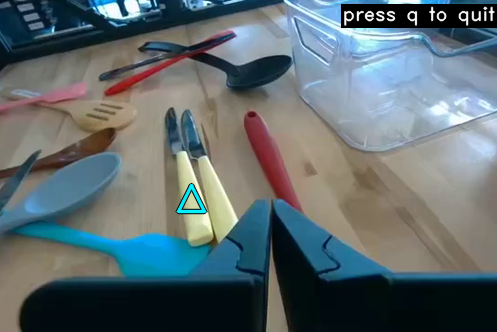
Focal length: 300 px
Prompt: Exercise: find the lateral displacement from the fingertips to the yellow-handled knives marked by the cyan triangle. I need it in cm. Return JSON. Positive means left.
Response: {"left_cm": 5.5}

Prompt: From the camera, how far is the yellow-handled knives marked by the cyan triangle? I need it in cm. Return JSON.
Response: {"answer_cm": 24.2}

